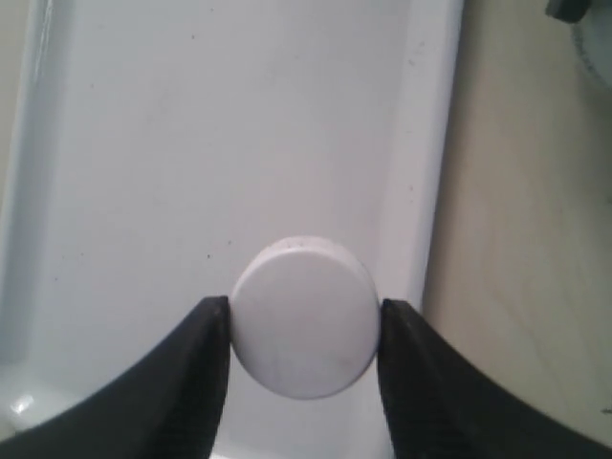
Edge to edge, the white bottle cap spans 35 mm.
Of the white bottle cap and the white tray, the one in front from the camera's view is the white bottle cap.
